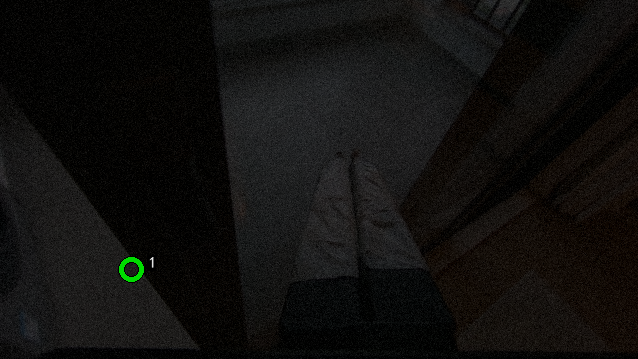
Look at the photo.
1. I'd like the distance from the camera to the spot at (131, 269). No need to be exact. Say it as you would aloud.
One hundred nine centimetres
